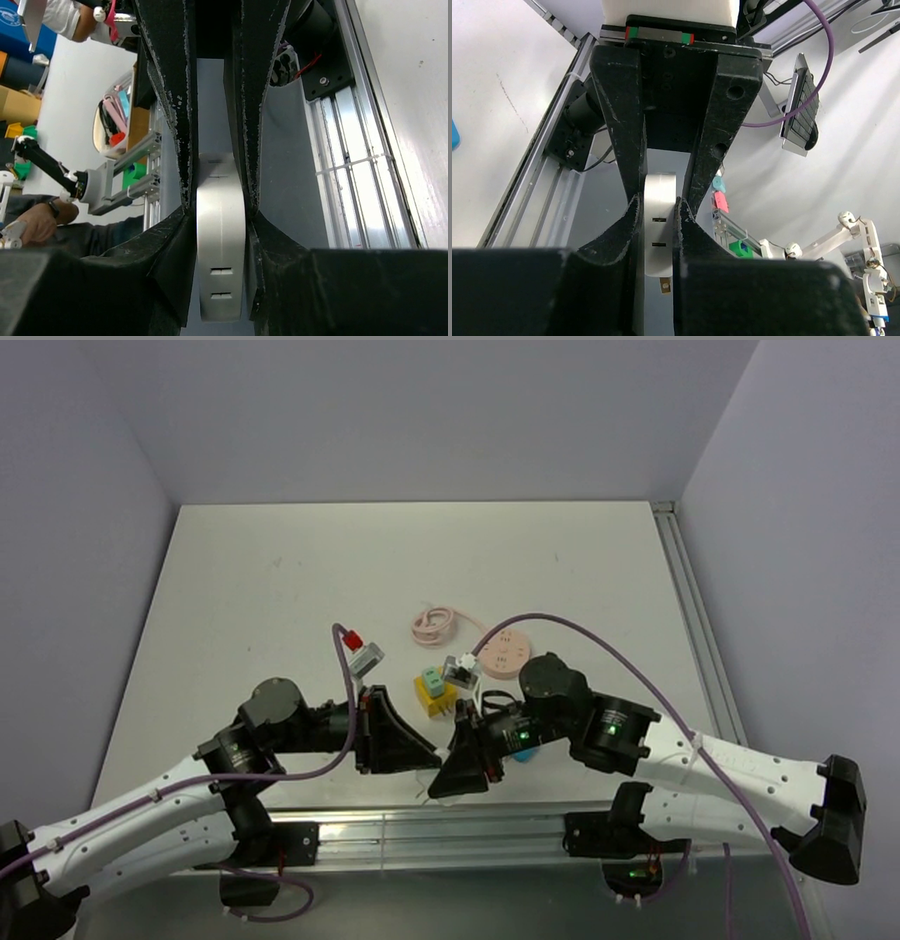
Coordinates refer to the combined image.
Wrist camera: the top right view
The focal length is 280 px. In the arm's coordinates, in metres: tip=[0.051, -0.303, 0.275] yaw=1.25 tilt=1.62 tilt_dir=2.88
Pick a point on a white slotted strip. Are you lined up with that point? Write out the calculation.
White slotted strip: at (661, 200)
Where the gripper would land if it went straight down: (466, 302)
Gap right in the image ≈ -0.012 m, after correcting for the viewing angle (in raw pixels, the point is right of the landing spot)
Gap up in the image ≈ -0.009 m, after correcting for the viewing angle (in raw pixels, the point is above the landing spot)
Image right, in the arm's axes = (cos(yaw), sin(yaw)) = (cos(1.25), sin(1.25)) = (0.315, 0.949)
Image up, in the arm's axes = (-sin(yaw), cos(yaw)) = (-0.949, 0.315)
Move = gap right × image right + gap up × image up = -0.012 × (0.315, 0.949) + (-0.009) × (-0.949, 0.315) = (0.005, -0.014) m
New position = tip + move = (0.051, -0.303) + (0.005, -0.014) = (0.056, -0.317) m
Distance to move = √(0.005² + (-0.014)²) = 0.015 m
Lined up (within 0.02 m)? 0.015 < 0.02, so yes
